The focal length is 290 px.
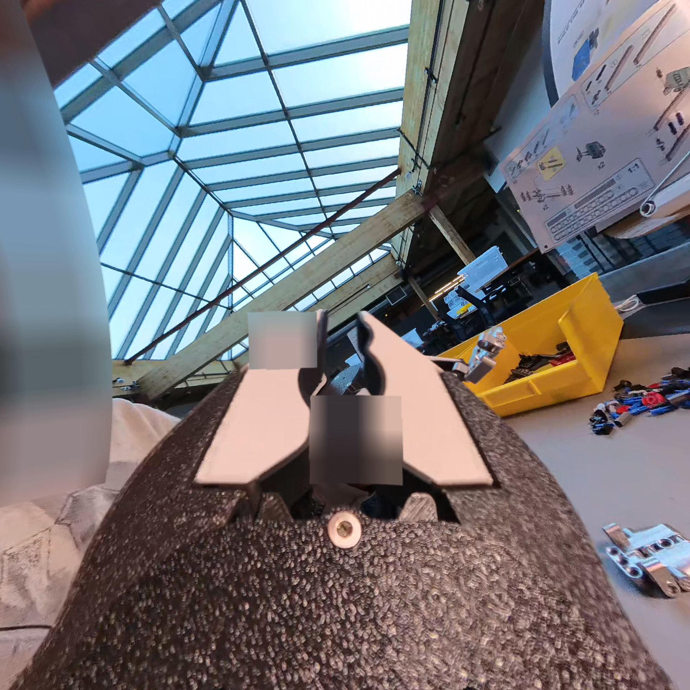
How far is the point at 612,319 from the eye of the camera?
0.477 m

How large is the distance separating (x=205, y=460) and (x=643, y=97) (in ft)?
1.286

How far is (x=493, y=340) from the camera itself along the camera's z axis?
0.595ft

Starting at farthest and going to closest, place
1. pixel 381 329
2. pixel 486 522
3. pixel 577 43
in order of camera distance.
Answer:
pixel 577 43 > pixel 381 329 > pixel 486 522

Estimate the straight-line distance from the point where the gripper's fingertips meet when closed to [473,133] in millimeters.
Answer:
6413

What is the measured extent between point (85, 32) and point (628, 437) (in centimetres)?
275.7

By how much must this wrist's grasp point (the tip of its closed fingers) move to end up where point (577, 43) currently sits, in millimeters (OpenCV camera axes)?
(248, -307, 156)

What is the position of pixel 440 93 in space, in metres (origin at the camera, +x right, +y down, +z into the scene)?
(1.236, -3.239, 3.735)

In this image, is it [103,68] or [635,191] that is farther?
[103,68]

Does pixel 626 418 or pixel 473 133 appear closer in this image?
pixel 626 418

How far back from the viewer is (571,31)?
0.315 metres

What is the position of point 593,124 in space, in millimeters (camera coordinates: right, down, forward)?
(231, -205, 269)

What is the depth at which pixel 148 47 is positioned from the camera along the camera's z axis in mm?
3188

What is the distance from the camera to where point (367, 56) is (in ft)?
12.989

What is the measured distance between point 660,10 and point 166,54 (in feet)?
16.666

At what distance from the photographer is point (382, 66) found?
13.592 feet

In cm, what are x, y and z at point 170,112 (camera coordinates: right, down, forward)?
(-238.3, -318.0, 396.2)

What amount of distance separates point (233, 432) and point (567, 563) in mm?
74

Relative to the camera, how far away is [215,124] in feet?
14.798

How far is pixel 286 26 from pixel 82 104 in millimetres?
2542

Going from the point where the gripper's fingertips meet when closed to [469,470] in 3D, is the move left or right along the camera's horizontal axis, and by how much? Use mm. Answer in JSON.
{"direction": "right", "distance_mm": 28}

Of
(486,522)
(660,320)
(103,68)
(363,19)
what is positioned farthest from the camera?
(363,19)

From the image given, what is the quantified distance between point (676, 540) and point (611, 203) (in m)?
0.282

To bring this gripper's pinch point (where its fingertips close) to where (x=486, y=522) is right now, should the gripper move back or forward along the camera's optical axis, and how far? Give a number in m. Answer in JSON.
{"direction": "back", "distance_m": 0.096}

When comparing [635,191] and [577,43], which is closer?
[635,191]

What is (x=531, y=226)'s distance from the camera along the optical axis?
0.364 metres

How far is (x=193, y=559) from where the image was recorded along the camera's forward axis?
48 mm
